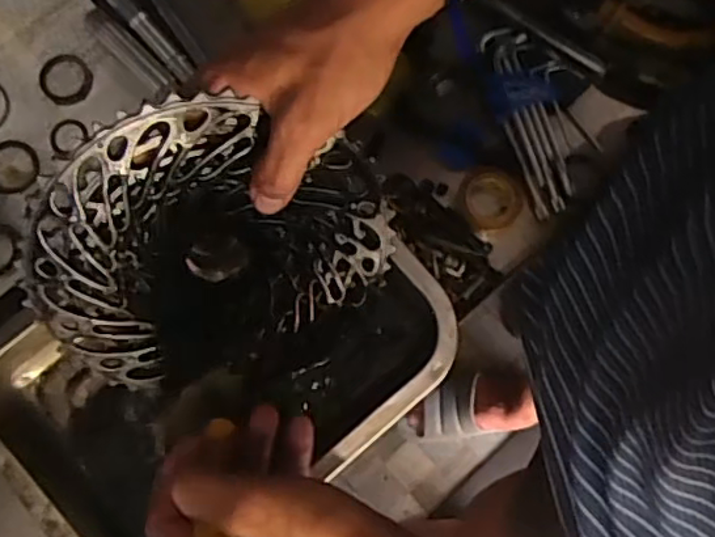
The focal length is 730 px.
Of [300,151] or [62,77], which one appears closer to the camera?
[300,151]

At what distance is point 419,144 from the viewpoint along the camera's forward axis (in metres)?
0.49

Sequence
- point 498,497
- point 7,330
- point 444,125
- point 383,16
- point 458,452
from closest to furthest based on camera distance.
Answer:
point 383,16 < point 7,330 < point 444,125 < point 498,497 < point 458,452

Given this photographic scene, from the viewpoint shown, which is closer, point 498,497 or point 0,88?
point 0,88

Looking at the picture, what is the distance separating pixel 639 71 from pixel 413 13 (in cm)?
22.8

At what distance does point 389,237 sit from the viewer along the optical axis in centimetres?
42.4

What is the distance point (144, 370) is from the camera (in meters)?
0.43

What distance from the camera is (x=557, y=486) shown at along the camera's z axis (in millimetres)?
550

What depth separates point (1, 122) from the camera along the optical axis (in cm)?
48.9

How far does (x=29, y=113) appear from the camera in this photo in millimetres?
492

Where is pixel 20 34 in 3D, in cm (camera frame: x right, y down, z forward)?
(-22.9, -15.9, 49.7)

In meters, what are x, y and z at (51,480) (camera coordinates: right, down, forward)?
(-0.184, 0.127, 0.441)

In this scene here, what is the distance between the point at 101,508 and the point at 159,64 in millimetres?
285

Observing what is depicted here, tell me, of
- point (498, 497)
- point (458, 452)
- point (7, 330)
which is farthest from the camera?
point (458, 452)

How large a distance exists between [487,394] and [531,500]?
0.65 meters

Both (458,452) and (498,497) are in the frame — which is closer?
(498,497)

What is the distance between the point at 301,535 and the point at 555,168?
0.944 feet

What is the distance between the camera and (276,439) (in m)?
0.40

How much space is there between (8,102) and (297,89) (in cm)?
26.6

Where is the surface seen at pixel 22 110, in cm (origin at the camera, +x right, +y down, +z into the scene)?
(-22.5, -10.6, 49.2)

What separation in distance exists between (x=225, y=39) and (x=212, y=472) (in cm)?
29.7

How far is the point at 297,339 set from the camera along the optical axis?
46.4 cm

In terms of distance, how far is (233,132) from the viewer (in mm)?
355
